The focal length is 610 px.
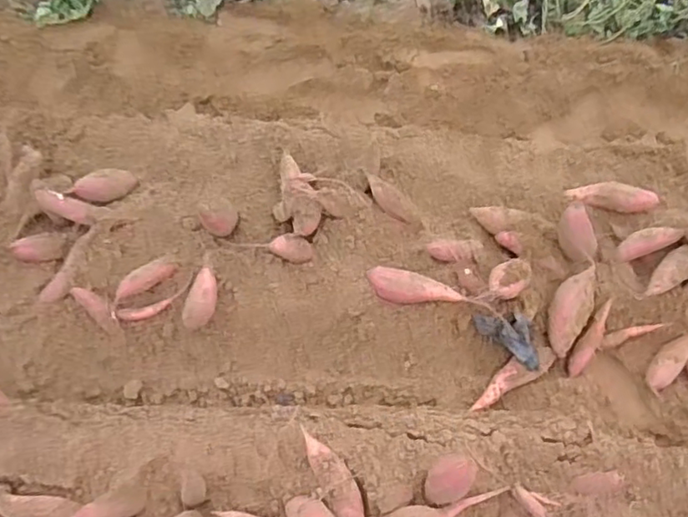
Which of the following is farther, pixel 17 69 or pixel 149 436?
pixel 17 69

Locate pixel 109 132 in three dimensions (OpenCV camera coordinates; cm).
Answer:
(-59.0, -31.4, 169.6)

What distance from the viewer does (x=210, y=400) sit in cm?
141.0

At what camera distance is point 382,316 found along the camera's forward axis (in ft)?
4.683

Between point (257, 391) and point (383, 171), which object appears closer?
point (257, 391)

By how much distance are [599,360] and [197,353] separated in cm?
93.6

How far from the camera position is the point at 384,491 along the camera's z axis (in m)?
1.129

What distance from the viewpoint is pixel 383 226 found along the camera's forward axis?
1508 millimetres

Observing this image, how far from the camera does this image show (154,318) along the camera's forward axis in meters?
1.436

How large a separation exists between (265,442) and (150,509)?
240 millimetres

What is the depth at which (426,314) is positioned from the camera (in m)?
1.424

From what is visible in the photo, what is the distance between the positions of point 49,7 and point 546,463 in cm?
194.4

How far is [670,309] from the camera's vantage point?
4.559 ft

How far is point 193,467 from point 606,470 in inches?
31.70

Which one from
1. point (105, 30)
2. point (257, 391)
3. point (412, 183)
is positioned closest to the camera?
point (257, 391)

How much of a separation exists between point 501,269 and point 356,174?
0.433 m

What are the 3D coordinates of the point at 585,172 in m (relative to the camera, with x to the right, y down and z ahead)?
(0.640, -0.225, 1.581)

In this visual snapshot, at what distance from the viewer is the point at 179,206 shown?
151.1 centimetres

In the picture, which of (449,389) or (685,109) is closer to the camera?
(449,389)

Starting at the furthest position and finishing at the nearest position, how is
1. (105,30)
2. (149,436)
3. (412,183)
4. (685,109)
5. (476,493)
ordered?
(105,30), (685,109), (412,183), (149,436), (476,493)

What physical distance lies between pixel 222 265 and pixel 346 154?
16.70 inches

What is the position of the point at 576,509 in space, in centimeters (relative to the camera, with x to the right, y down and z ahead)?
(45.5, 49.1, 111.1)

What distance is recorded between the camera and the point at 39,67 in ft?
6.499
